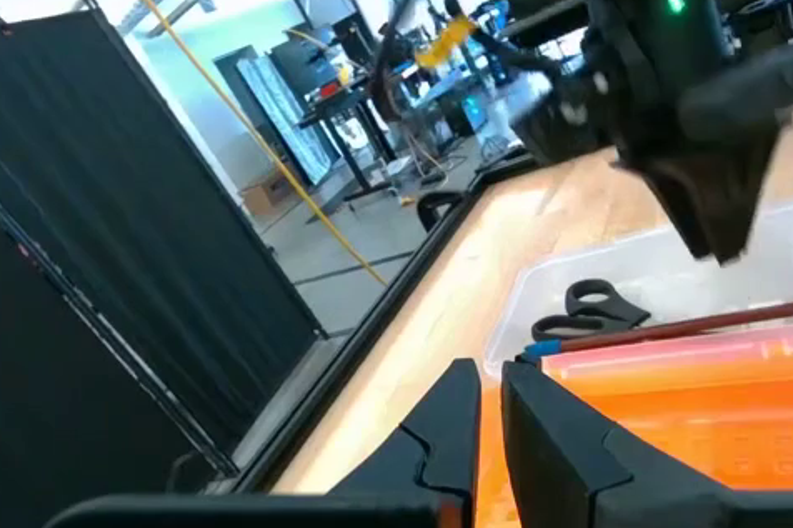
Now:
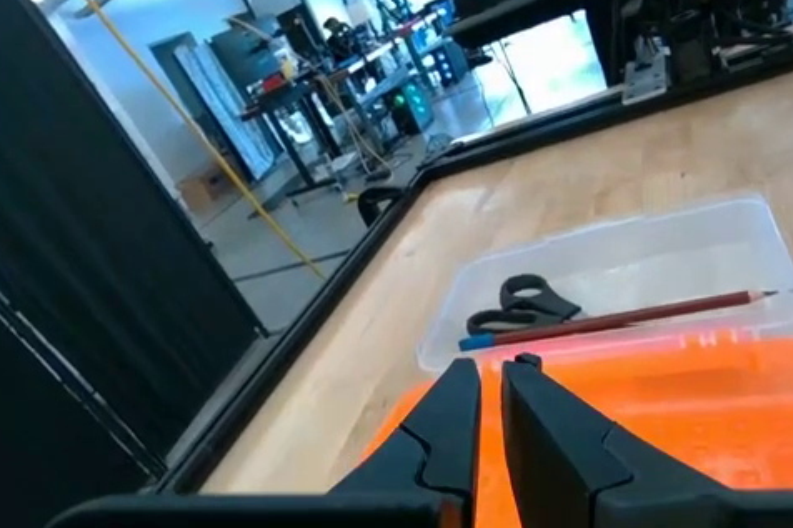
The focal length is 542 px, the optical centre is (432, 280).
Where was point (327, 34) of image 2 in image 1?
[381, 40]
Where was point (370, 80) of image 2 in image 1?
[424, 84]
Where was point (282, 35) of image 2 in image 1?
[338, 44]
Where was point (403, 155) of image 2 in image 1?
[458, 157]
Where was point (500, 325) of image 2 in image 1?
[567, 331]
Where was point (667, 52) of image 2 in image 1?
[737, 44]
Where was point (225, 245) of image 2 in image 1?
[286, 249]
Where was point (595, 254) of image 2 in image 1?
[665, 257]
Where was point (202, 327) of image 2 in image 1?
[265, 329]
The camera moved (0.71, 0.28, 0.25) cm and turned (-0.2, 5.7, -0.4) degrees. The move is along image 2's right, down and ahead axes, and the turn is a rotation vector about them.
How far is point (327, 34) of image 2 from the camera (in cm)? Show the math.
Same point in image 1: (381, 40)
Lens distortion: small
With the camera's turn undone = (381, 40) rotated by (0.2, -5.7, 0.4) degrees = (328, 34)
Parallax in x = 328 − 327 = 1 px, too small to triangulate
Depth ≈ 382.5 cm
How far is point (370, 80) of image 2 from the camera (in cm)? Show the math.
Same point in image 1: (424, 84)
Lens distortion: small
With the camera's turn undone = (424, 84) rotated by (0.2, -5.7, 0.4) degrees = (371, 80)
Parallax in x = 371 − 370 = 1 px, too small to triangulate
Depth ≈ 388.6 cm
